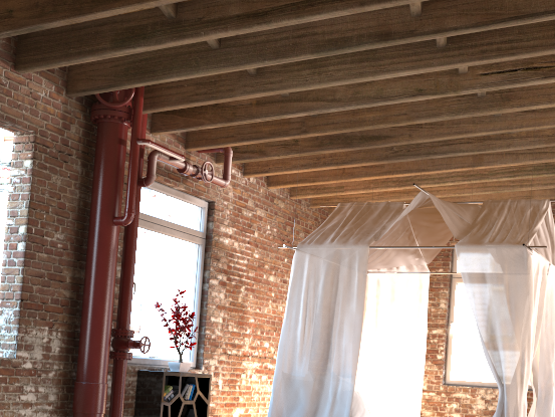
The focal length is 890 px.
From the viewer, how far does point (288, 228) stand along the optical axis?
11152mm

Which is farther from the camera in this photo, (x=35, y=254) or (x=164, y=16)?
(x=35, y=254)

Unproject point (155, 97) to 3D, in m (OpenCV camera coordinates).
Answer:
(-1.06, -0.94, 7.97)

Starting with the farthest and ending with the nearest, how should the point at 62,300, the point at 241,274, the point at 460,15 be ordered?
the point at 241,274
the point at 62,300
the point at 460,15

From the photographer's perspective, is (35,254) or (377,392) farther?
(377,392)

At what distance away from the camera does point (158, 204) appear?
889 centimetres

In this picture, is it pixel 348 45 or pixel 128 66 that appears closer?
pixel 348 45

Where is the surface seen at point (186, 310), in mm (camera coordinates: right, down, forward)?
(-906, 1018, 8809)

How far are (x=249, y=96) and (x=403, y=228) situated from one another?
97.2 inches

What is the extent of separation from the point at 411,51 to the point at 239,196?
366 cm

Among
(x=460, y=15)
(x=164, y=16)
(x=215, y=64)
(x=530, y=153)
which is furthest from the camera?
(x=530, y=153)

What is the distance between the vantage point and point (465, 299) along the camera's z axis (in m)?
11.2

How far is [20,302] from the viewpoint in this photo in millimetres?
7061

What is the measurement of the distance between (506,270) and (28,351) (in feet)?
13.1

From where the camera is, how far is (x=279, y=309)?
10.9 metres

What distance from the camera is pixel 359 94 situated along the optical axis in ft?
25.3

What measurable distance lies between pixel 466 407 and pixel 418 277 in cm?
225

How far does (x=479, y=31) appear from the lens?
668 centimetres

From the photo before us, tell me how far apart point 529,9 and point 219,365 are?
528 cm

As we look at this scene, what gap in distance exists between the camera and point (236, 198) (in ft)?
33.0

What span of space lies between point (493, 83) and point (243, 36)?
6.59 ft

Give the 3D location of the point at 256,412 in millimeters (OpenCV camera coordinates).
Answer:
(-248, 2406, 10314)

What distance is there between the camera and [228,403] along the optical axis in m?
9.76
